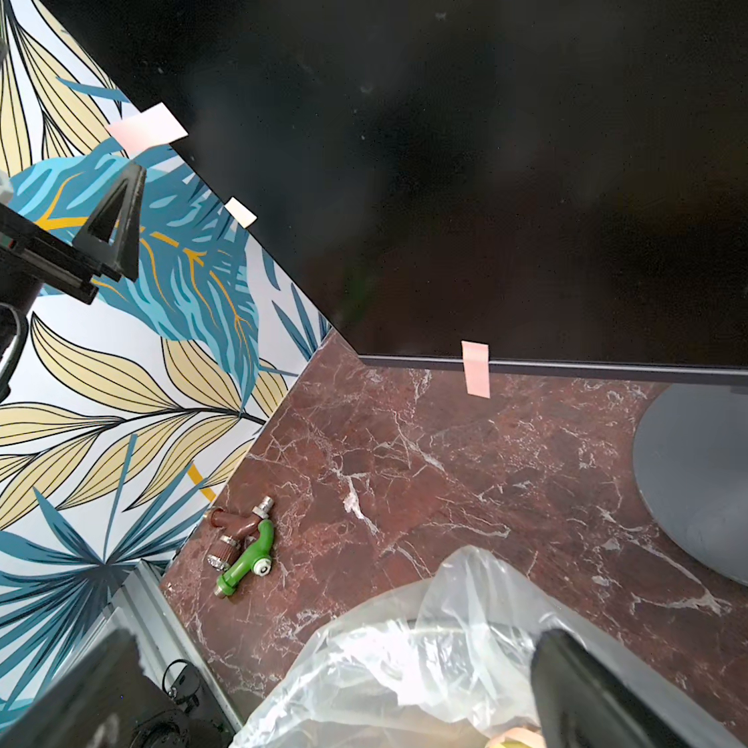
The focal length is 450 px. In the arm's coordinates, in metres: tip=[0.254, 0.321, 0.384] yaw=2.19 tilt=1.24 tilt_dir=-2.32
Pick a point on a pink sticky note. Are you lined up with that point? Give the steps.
Pink sticky note: pixel (472, 349)
Where the gripper would land if it went straight down: (501, 732)
Error right in the image: about 0.022 m (measured in the arm's xy plane; from this camera angle, the point appears left of the landing spot)
Error up in the image: about 0.227 m
Image right, in the arm's axes = (cos(yaw), sin(yaw)) = (cos(2.19), sin(2.19)) = (-0.580, 0.814)
Image up, in the arm's axes = (-sin(yaw), cos(yaw)) = (-0.814, -0.580)
Move = error right * image right + error up * image up = 0.022 * (-0.580, 0.814) + 0.227 * (-0.814, -0.580) = (-0.198, -0.114) m
New position = tip + move = (0.254, 0.321) + (-0.198, -0.114) = (0.056, 0.207) m
Distance to move = sqrt((-0.198)^2 + (-0.114)^2) = 0.228 m
Lined up (within 0.02 m)? 0.228 >= 0.02, so no
